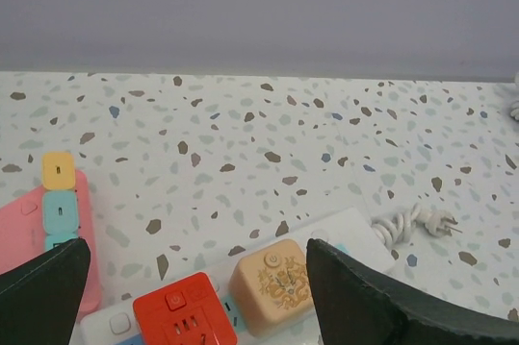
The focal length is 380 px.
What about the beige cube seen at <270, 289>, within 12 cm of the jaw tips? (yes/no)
no

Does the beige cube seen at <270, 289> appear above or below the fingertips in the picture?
The beige cube seen at <270, 289> appears below the fingertips in the picture.

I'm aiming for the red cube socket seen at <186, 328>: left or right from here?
Left!

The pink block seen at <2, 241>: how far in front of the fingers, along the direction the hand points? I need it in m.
0.097 m in the pointing direction.

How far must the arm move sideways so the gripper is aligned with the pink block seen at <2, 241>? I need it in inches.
6.9 in left or so.

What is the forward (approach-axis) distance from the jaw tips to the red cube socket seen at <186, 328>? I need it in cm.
Something like 1.9 cm.

